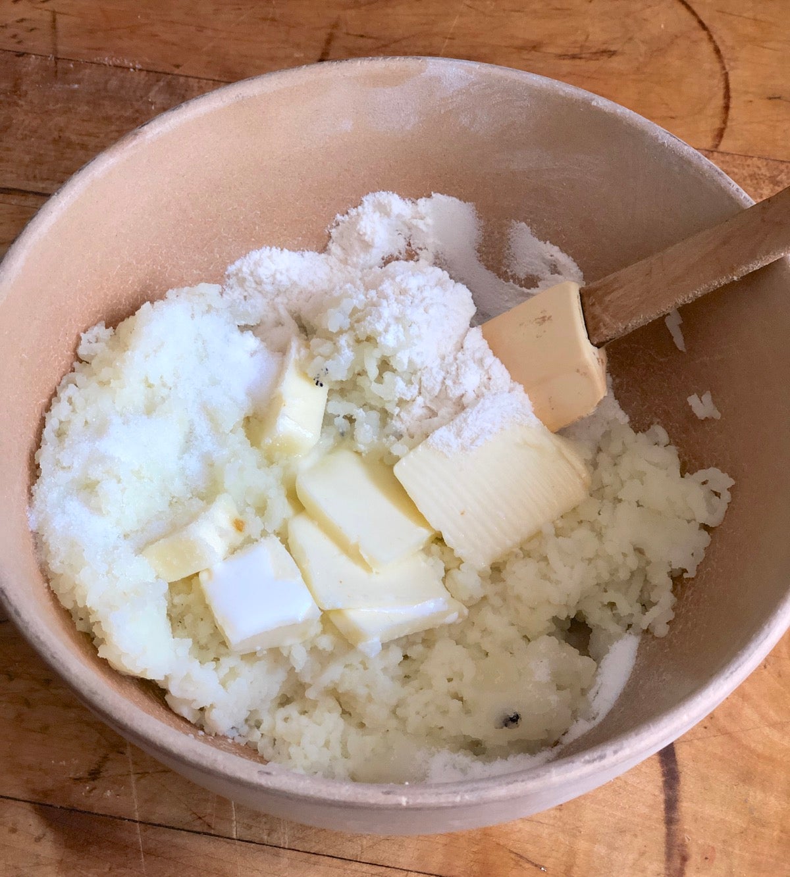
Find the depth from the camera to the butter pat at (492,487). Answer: ~361 millimetres
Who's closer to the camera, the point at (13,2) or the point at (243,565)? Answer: the point at (243,565)
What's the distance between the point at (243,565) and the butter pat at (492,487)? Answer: ~76 millimetres
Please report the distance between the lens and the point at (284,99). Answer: ~364 millimetres
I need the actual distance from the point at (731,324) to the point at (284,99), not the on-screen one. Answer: ~147 millimetres
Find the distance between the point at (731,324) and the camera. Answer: ~356 millimetres
